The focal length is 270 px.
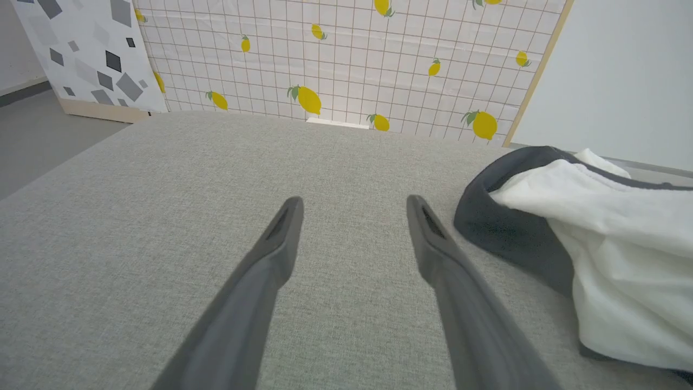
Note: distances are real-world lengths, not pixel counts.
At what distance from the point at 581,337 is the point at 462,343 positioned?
170mm

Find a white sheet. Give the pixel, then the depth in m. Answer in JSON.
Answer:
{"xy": [621, 246], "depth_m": 0.144}

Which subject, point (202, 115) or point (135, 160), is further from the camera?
point (202, 115)

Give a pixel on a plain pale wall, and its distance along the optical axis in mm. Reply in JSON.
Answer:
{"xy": [616, 70], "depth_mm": 843}

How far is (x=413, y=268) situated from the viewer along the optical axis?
0.20 m

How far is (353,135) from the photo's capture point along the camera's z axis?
387 millimetres

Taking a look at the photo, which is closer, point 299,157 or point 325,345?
point 325,345

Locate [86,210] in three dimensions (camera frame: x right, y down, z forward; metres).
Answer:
(-0.233, 0.023, 0.231)

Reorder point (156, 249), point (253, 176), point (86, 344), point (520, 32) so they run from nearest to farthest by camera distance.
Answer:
point (86, 344) < point (156, 249) < point (253, 176) < point (520, 32)

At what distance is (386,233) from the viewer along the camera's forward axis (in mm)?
224

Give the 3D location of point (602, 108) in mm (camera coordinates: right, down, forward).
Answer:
(936, -282, 918)

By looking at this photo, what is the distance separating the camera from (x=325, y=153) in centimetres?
32.6

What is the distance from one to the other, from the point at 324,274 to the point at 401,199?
111 millimetres

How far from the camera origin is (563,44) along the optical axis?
82.8 centimetres

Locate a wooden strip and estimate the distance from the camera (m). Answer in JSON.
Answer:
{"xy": [535, 82], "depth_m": 0.752}

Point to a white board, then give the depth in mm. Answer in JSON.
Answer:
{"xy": [86, 53], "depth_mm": 910}

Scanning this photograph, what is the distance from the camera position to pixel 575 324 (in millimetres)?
171

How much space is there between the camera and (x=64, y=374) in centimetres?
13.6

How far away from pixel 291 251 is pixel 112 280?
0.18m

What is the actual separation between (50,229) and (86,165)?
11.0 cm

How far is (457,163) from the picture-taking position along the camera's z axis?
33.3 cm
